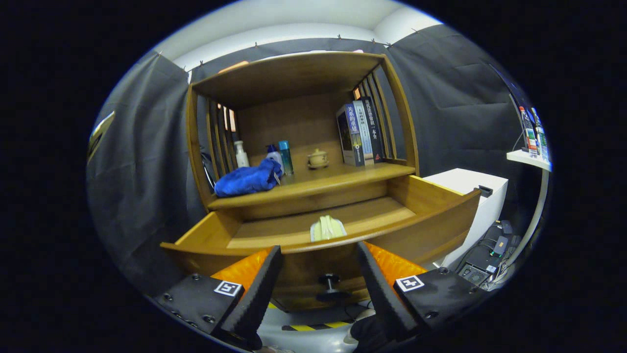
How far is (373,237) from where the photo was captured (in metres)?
0.15

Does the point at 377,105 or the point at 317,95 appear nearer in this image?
the point at 377,105

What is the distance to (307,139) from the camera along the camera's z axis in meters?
0.69

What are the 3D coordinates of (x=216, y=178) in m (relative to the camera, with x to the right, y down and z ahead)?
(-0.309, -0.017, 0.426)

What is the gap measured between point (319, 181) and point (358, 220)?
0.524 ft

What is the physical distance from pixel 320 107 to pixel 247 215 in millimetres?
595

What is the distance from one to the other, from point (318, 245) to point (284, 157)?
514 mm

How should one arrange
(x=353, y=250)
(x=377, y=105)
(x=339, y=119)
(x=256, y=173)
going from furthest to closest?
(x=339, y=119) → (x=377, y=105) → (x=256, y=173) → (x=353, y=250)

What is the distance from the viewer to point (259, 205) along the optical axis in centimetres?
49.0

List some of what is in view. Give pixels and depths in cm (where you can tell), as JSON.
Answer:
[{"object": "small tan lidded cup", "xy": [318, 158], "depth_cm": 61.9}, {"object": "white pump bottle", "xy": [241, 154], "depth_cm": 56.8}, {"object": "pulled-out wooden drawer", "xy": [324, 230]}, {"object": "slim teal bottle", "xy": [286, 157], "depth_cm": 61.1}, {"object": "crumpled blue cloth", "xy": [247, 180], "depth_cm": 38.2}]

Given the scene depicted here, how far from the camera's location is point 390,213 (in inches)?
15.95

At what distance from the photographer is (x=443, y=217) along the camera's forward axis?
155mm

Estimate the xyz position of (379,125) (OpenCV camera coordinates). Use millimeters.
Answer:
(215, -227, 488)

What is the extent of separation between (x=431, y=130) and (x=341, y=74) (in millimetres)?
966

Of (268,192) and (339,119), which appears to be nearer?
(268,192)

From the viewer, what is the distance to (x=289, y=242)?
355 millimetres

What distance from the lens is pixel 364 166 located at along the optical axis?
0.52m

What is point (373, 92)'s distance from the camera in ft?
1.48
